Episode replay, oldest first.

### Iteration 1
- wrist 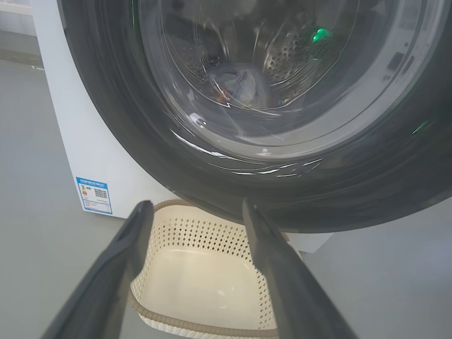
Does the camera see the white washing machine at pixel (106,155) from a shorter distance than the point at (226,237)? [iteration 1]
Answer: Yep
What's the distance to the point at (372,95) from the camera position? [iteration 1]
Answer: From the lens, the point at (372,95) is about 13.7 in away.

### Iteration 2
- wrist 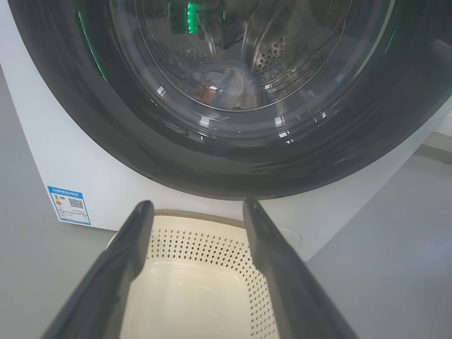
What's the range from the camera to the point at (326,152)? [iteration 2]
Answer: The distance between the lens and the point at (326,152) is 12.5 in.
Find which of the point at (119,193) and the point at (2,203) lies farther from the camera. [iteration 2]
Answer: Between the point at (119,193) and the point at (2,203), the one lying at greater depth is the point at (2,203).
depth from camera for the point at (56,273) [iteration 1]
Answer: Seen from the camera, the point at (56,273) lies at a depth of 17.3 in.
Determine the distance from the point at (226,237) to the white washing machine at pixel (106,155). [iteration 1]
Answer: The direct distance between the point at (226,237) and the white washing machine at pixel (106,155) works out to 12.2 in.
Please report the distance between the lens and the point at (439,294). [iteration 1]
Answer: Along the camera's viewing axis, the point at (439,294) is 24.3 in out.
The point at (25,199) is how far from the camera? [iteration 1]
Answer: The point at (25,199) appears at a camera distance of 21.3 in.
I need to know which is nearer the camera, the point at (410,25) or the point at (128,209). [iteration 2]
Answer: Looking at the point at (410,25) and the point at (128,209), what sits nearer the lens is the point at (410,25).
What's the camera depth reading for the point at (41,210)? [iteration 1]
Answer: The image puts the point at (41,210) at a depth of 20.9 in.
